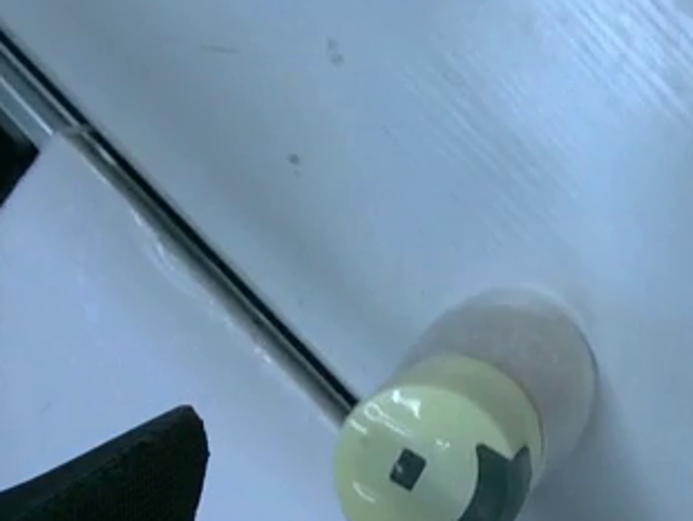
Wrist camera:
Which of these is closer to the viewer: point (606,182) or point (83,439)? Reply in plain English. -> The closer one is point (606,182).
Range to point (273,193)? Reply in plain English. -> I'd say 32.8cm.
What's the z-distance of point (77,162) from the camera? Reply in plain English. -> About 34.8cm.
Distance of point (651,325) from the lens? Reply in plain English. -> It's 28.2cm away.
How distant is point (273,193) from point (61,157)? Reply in plain English. -> That's roughly 8.4cm.
Camera distance of point (61,157)? Reply in plain English. -> The depth is 35.1cm.
distance from point (135,327) to point (651,325)? Reply in plain English. -> Estimated: 19.2cm.
